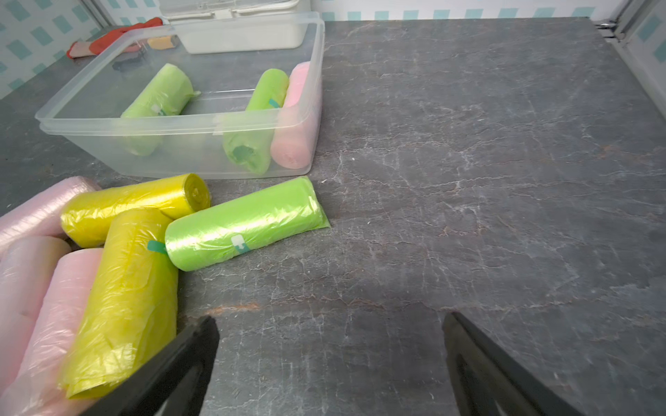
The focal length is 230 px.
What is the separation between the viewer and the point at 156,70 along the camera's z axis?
0.373m

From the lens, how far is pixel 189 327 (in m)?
0.083

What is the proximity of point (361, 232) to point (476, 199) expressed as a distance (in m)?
0.126

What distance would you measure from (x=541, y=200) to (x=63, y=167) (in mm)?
628

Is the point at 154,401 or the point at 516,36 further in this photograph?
the point at 516,36

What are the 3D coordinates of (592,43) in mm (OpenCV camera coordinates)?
(421, -233, 370)

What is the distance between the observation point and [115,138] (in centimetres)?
24.7

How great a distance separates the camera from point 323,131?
32.7 centimetres

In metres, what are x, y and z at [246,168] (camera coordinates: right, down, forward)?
(-0.096, -0.037, 0.277)

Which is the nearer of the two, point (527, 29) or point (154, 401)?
point (154, 401)

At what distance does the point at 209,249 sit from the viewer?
0.210m

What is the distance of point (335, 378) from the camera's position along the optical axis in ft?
0.590

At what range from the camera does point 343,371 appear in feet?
0.596

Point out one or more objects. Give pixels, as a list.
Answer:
- clear storage box [180, 127]

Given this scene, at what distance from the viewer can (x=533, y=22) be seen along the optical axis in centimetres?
42.5

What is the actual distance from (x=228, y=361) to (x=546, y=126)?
1.392 ft

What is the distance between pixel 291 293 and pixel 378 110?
25.9 centimetres

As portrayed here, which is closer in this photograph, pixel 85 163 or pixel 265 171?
pixel 265 171
